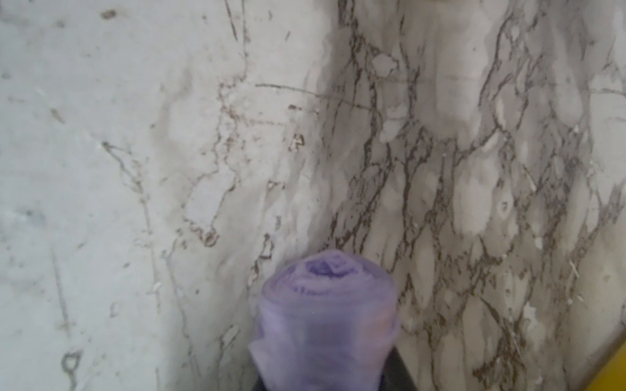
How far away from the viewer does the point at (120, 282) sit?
8.7 cm
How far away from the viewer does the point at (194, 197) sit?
9.1 cm
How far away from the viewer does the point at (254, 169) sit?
9.6 cm
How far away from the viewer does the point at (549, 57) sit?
14.0 cm
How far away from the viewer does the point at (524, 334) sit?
15.0 cm
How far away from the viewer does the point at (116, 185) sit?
8.4 cm
